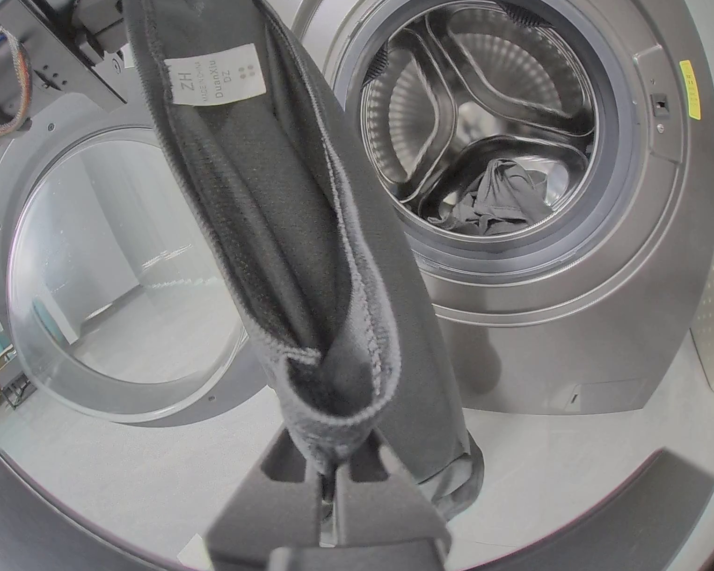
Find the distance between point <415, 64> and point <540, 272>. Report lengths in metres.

approximately 0.468 m

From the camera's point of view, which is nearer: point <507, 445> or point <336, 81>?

point <336, 81>

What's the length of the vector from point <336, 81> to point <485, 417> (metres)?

approximately 0.589 m

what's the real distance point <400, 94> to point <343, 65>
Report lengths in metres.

approximately 0.316 m

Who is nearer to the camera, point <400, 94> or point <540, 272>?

point <540, 272>

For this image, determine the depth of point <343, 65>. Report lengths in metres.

approximately 0.200 m

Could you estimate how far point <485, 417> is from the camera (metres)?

approximately 0.422 m

